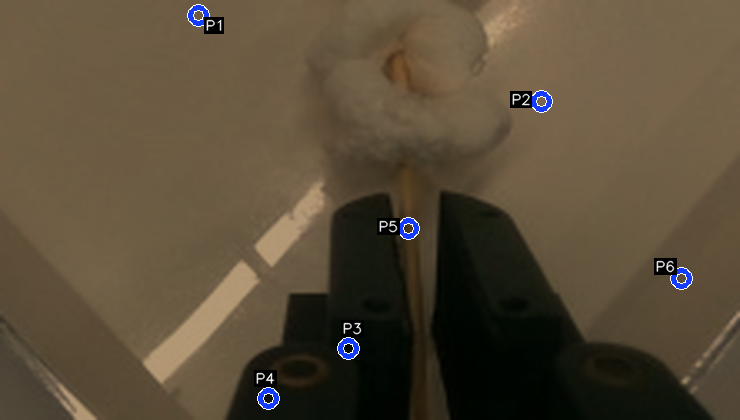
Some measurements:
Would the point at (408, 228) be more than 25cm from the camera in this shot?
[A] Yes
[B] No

B

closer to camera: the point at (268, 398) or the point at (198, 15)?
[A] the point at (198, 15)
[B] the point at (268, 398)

B

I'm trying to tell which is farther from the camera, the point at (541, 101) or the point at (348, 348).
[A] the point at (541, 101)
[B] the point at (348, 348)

A

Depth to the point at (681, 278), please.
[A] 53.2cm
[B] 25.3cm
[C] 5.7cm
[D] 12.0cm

D

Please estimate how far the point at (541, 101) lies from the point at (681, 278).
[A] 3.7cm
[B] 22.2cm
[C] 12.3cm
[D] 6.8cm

A

